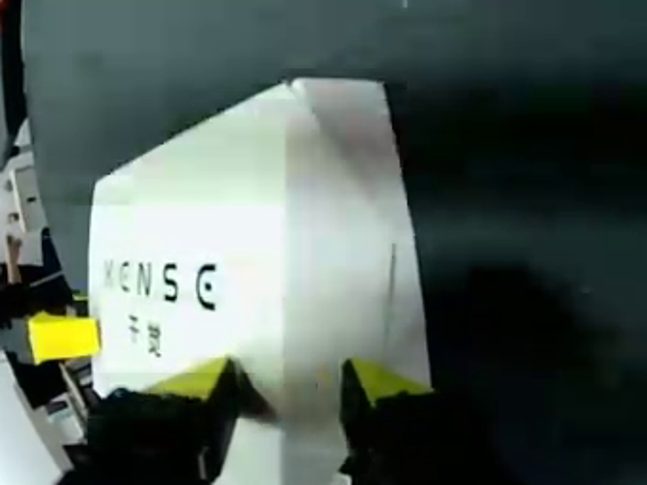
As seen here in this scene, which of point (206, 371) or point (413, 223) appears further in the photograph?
point (413, 223)

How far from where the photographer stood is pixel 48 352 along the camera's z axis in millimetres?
180

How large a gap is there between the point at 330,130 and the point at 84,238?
1.459 feet

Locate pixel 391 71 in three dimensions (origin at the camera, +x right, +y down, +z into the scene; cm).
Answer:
(2.4, -5.7, 12.5)

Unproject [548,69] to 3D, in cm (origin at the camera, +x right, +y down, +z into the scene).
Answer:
(6.5, -4.6, 9.2)

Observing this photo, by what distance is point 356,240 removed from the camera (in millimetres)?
112

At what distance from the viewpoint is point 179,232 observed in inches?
5.36

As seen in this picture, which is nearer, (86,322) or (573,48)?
(573,48)

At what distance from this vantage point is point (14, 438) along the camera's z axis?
2.105 meters

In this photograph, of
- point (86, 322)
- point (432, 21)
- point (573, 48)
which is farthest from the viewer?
point (86, 322)

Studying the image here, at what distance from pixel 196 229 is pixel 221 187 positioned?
19 millimetres

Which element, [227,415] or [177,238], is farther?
[177,238]

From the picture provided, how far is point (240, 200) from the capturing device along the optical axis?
11.2 centimetres

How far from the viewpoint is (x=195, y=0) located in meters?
0.177

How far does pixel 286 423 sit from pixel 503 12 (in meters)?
0.129

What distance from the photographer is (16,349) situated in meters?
0.189

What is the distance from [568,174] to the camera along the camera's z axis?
0.098 meters

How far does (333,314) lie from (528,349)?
0.071 meters

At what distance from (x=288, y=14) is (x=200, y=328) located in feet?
0.411

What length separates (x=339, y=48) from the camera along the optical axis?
0.134 m

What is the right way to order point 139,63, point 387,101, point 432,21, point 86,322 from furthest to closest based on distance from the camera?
1. point 139,63
2. point 86,322
3. point 387,101
4. point 432,21

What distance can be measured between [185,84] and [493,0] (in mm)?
170

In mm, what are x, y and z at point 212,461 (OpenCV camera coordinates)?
(-23, 49, 77)
